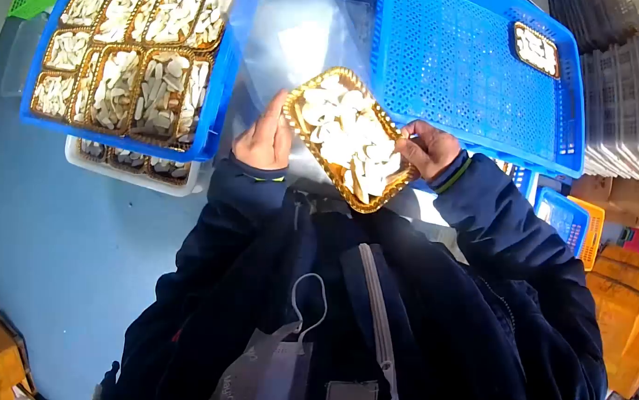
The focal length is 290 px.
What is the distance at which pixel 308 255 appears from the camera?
0.317 meters

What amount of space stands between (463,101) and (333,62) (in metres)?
0.313

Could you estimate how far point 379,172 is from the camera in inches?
15.09

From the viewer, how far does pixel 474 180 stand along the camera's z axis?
0.305 meters

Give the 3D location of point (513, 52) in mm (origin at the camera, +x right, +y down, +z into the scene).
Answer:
(523, -363, 549)

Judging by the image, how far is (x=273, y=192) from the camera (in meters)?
0.368

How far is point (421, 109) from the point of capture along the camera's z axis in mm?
542

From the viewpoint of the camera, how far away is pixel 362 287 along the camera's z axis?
237mm

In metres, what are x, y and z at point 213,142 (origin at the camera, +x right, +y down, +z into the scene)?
(-0.202, -0.108, 0.511)

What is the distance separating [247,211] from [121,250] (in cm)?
122.1

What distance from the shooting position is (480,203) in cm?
30.3

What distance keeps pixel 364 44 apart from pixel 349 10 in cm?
10.3

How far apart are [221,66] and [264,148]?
0.205m

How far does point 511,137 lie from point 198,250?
2.252 ft

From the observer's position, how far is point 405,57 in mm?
531

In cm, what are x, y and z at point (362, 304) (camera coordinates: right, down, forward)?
(3.6, 8.5, 22.3)

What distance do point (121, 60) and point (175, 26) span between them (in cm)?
13.4

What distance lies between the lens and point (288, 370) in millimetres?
163
